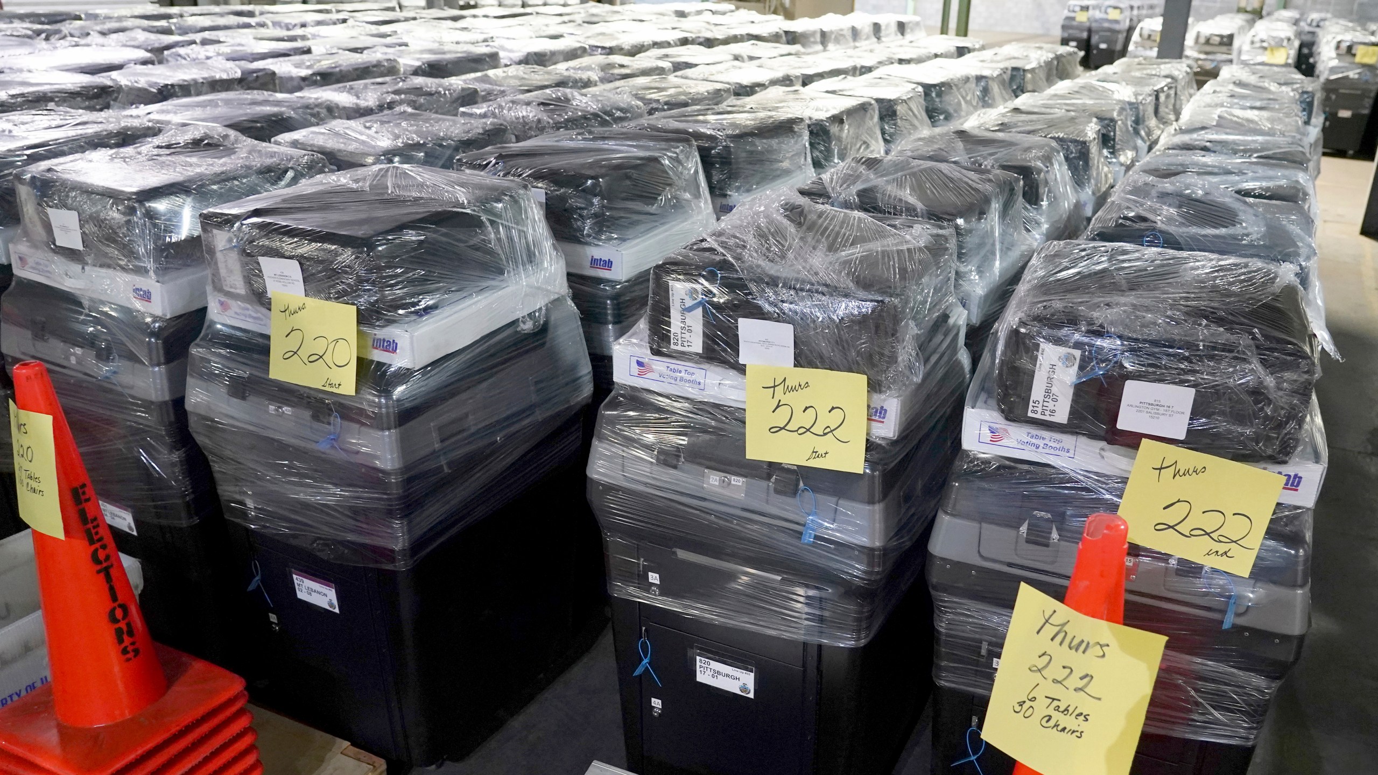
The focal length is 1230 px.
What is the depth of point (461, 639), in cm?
242.9
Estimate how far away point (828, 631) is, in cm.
204.9
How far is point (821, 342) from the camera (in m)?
1.915
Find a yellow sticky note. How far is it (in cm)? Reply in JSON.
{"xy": [1199, 506], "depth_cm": 171.3}
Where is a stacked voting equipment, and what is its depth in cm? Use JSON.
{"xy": [402, 454], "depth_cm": 210.9}
